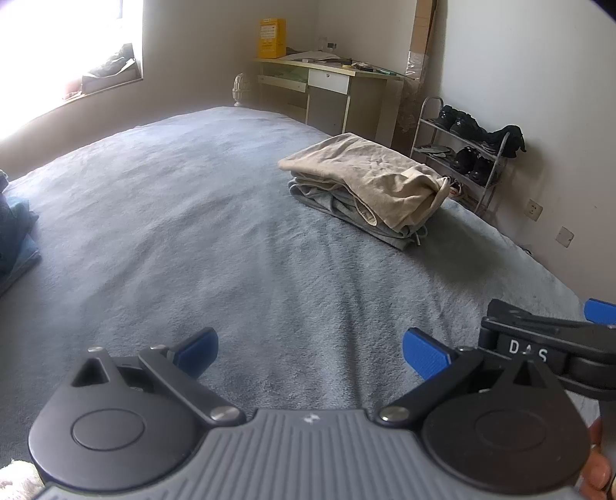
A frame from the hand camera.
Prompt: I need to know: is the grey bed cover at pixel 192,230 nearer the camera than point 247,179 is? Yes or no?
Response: yes

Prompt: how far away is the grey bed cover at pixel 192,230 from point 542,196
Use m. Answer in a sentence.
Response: The vector from point 542,196 to the grey bed cover at pixel 192,230 has a length of 1.532 m.

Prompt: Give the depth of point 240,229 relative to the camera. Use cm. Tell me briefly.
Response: Point 240,229 lies at roughly 42.8 cm from the camera.

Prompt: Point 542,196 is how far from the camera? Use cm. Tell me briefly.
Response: The camera sees point 542,196 at a depth of 107.3 cm.

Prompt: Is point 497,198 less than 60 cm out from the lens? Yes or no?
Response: no

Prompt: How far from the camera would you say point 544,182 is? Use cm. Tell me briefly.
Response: The camera sees point 544,182 at a depth of 103.4 cm.

